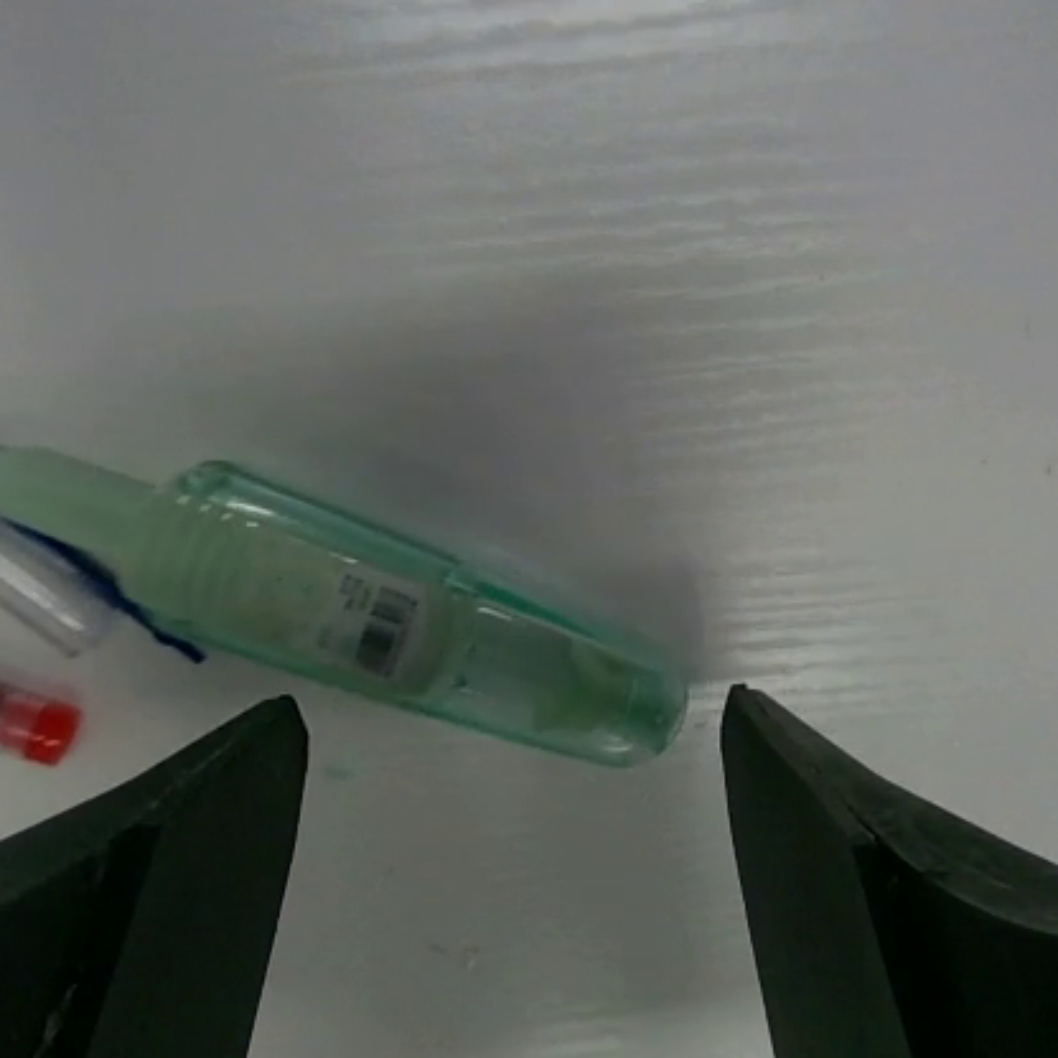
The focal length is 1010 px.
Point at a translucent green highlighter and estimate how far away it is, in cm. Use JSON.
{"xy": [245, 565], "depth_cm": 15.0}
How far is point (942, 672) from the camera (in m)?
0.17
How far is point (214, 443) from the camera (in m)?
0.15
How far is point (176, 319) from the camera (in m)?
0.14
